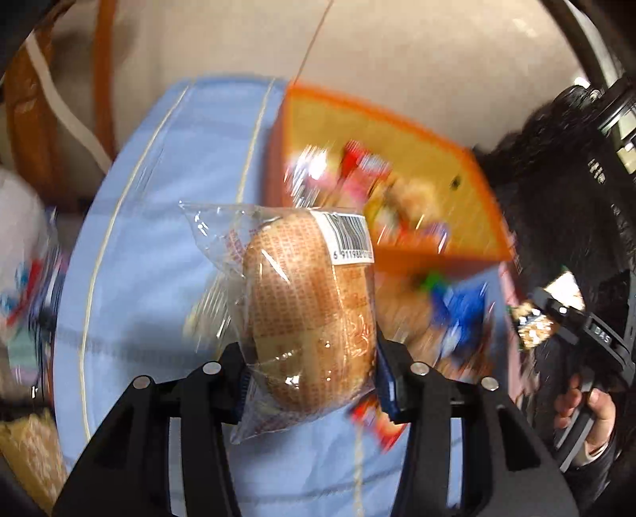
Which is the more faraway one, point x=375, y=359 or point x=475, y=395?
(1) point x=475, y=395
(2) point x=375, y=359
(2) point x=375, y=359
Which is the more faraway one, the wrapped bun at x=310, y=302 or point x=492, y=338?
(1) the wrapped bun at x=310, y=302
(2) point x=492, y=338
(2) point x=492, y=338
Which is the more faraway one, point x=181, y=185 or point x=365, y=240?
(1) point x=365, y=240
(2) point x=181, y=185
(2) point x=181, y=185
